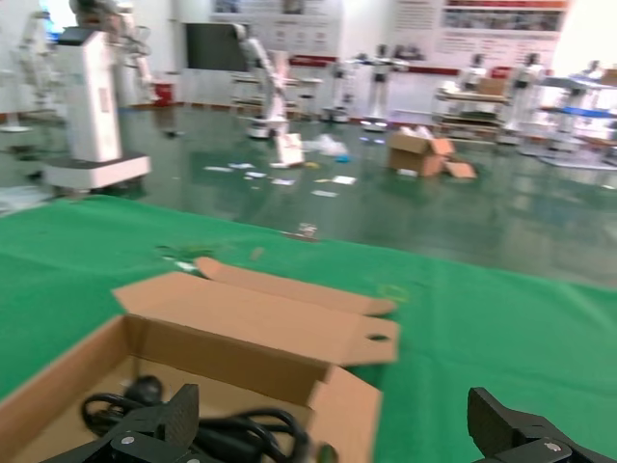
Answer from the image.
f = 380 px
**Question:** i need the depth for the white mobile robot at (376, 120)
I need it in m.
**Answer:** 5.825 m.

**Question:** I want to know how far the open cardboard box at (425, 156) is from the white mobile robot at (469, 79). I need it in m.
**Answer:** 2.262 m.

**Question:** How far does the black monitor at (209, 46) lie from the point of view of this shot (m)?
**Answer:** 5.511 m.

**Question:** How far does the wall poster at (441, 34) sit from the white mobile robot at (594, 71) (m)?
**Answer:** 1.949 m.

